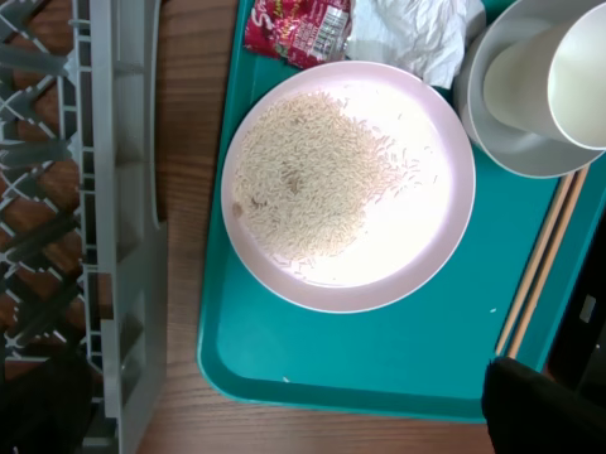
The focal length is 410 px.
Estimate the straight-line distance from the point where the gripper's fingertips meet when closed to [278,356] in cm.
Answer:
27.0

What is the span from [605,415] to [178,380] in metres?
0.342

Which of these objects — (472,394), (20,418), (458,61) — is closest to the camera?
(20,418)

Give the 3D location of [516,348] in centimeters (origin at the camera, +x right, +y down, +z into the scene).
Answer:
(19.1, 10.9, 37.0)

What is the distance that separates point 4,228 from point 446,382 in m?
0.387

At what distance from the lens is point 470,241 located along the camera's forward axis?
13.46 inches

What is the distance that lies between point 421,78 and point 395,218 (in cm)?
10.5

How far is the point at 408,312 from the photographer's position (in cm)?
35.4

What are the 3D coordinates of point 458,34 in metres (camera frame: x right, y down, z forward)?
(0.098, -0.121, 0.259)

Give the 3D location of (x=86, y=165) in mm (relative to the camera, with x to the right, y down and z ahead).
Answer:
(-152, -43, 281)

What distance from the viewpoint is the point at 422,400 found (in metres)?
0.377

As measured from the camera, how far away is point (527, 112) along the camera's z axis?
249 mm

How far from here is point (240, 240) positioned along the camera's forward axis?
30.9cm

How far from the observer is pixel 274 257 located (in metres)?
0.324

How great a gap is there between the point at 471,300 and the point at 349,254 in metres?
0.120

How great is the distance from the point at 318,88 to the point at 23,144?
0.660 ft

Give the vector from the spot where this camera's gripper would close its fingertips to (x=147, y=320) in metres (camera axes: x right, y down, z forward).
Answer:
(-0.104, 0.031, 0.184)

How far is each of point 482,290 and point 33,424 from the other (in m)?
0.349

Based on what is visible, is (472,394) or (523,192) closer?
(523,192)

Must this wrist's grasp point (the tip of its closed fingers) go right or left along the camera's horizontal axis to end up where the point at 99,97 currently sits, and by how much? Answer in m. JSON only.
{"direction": "left", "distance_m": 0.093}

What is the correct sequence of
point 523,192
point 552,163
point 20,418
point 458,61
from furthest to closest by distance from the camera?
point 523,192, point 552,163, point 458,61, point 20,418

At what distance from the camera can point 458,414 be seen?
1.230 ft

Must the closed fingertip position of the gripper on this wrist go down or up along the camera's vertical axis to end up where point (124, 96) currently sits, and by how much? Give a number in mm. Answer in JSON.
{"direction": "up", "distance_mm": 106}

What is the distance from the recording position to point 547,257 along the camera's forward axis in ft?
1.148

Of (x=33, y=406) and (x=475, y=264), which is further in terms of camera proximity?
(x=475, y=264)

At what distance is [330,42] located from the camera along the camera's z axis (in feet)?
0.917

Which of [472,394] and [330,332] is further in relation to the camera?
[472,394]
